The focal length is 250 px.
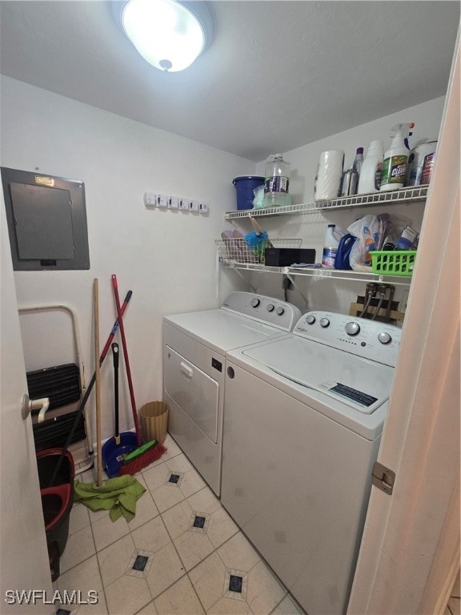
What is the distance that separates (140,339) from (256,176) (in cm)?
155

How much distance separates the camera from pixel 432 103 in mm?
1240

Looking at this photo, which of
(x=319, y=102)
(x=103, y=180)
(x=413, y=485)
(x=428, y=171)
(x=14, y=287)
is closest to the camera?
(x=413, y=485)

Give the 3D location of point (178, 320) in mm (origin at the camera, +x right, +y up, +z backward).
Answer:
(-394, -99, -1854)

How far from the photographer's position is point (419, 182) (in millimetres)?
1078

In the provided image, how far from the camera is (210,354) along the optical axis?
1420 mm

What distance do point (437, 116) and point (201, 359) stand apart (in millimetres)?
1780

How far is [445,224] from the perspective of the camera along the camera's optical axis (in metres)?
0.42

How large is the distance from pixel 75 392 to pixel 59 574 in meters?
0.86

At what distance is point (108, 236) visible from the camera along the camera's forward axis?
1645 mm

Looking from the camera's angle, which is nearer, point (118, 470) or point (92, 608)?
point (92, 608)

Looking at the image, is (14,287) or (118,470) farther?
(118,470)

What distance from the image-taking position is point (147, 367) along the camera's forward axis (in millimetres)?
1994

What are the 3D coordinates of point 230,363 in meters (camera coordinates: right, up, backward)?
(0.00, -0.29, -1.27)

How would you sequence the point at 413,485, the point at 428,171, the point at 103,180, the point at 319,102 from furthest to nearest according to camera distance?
the point at 103,180
the point at 319,102
the point at 428,171
the point at 413,485

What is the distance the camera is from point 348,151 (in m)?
1.58

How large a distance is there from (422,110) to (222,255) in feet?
4.93

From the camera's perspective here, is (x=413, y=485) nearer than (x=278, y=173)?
Yes

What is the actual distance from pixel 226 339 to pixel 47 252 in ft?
3.84

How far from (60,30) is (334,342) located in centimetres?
185

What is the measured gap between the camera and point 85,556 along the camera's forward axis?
1251 mm

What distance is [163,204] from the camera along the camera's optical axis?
180cm

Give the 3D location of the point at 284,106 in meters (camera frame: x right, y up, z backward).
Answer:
(0.30, 1.13, -1.38)
